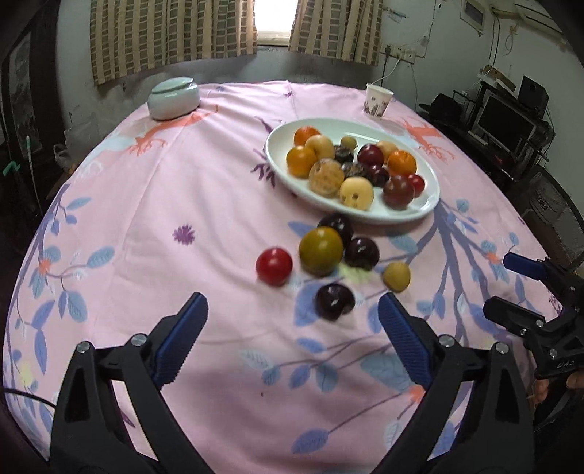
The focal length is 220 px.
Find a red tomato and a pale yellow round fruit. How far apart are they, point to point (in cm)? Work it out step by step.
Red tomato: at (274, 262), depth ~ 17.8 cm
Pale yellow round fruit: at (319, 143), depth ~ 27.0 cm
Gap in the image plane ~ 14.5 cm
Depth gap = 27.0 - 17.8 = 9.2 cm
Total distance = sqrt(gap in the image plane**2 + depth gap**2) = sqrt(14.5**2 + 9.2**2) = 17.2 cm
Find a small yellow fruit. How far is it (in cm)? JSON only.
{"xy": [396, 274], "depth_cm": 18.3}
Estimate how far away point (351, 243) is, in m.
0.203
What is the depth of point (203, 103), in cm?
47.9
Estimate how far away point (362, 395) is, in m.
0.128
